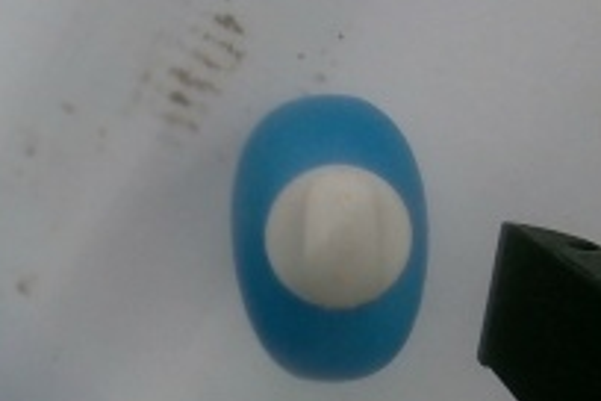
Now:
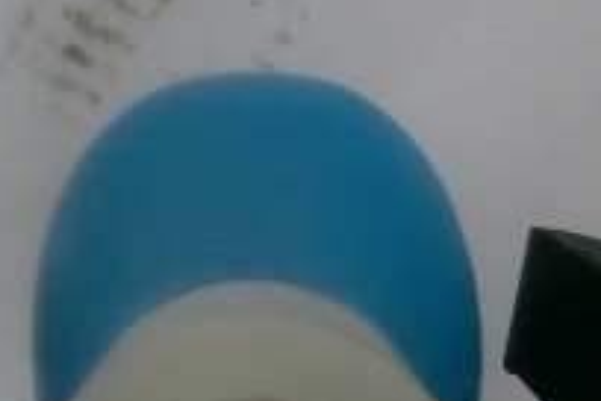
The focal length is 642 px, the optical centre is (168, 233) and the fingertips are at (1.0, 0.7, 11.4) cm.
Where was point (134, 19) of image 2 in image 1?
[218, 72]
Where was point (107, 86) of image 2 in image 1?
[202, 119]
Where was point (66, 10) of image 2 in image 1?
[172, 69]
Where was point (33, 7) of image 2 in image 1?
[149, 69]
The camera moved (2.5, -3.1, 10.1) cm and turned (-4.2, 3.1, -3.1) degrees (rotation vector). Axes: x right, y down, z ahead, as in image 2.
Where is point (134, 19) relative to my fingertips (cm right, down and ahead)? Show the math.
In image 1: (218, 72)
Lens distortion: small
Without the rotation = (218, 72) rotated by (4.2, -3.1, 3.1) degrees = (194, 24)
Parallax in x = 194 − 134 = 60 px
Pixels from centre = 194 − 168 = 26 px
Depth = (focal length × move right − pixels from centre × move ahead) ÷ parallax = (642 × 2.5 − 26 × 10.1) ÷ 60 = (1605 − 262.6) ÷ 60 = 1342.4 ÷ 60 = 22.4 cm
Right of the camera = (x − centre x) × depth ÷ focal length = (134 − 168) × 22.4 ÷ 642 = -1.2 cm
Down from the camera = (y − centre y) × depth ÷ focal length = (19 − 233) × 22.4 ÷ 642 = -7.5 cm
Offset = (right, down, depth) − fingertips = (-1.2, -7.5, 22.4) − (1.0, 0.7, 11.4) = (-2.2, -8.2, 11.0) cm
If I closed now, would that point be between the fingertips? no
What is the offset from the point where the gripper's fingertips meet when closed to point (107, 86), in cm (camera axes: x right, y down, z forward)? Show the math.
In image 1: (202, 119)
Lens distortion: small
Without the rotation = (202, 119) rotated by (4.2, -3.1, 3.1) degrees = (175, 71)
Parallax in x = 175 − 107 = 68 px
Pixels from centre = 175 − 168 = 7 px
Depth = (focal length × move right − pixels from centre × move ahead) ÷ parallax = (642 × 2.5 − 7 × 10.1) ÷ 68 = (1605 − 70.7) ÷ 68 = 1534.3 ÷ 68 = 22.6 cm
Right of the camera = (x − centre x) × depth ÷ focal length = (107 − 168) × 22.6 ÷ 642 = -2.1 cm
Down from the camera = (y − centre y) × depth ÷ focal length = (86 − 233) × 22.6 ÷ 642 = -5.2 cm
Offset = (right, down, depth) − fingertips = (-2.1, -5.2, 22.6) − (1.0, 0.7, 11.4) = (-3.1, -5.9, 11.2) cm
If I closed now, would that point be between the fingertips? no
